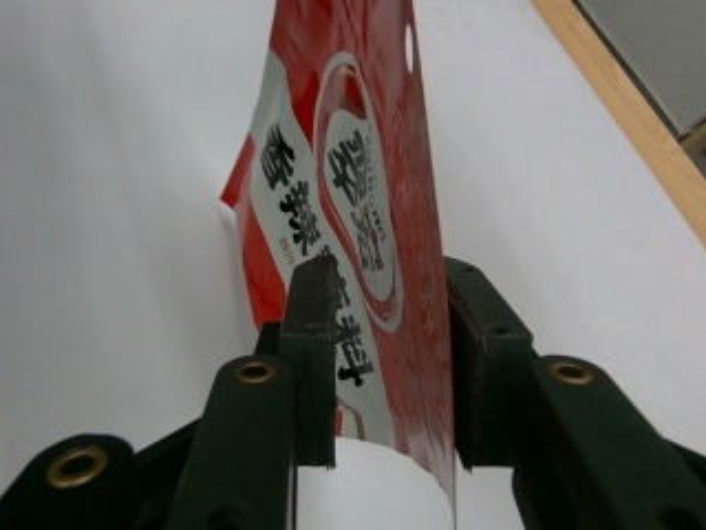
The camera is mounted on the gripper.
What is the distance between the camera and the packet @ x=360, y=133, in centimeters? 10.8 cm.
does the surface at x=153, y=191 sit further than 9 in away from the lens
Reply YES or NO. YES.
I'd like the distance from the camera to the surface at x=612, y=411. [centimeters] 6.2 cm.
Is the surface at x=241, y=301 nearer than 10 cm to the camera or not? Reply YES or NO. NO.
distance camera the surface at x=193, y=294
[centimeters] 27.4 cm.
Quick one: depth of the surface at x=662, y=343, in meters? 0.338 m.
